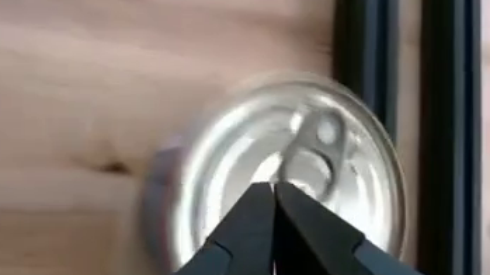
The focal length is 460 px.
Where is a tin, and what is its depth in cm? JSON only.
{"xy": [289, 131], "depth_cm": 14.0}
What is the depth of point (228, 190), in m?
0.133
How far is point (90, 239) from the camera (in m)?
0.153
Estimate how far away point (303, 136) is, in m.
0.142
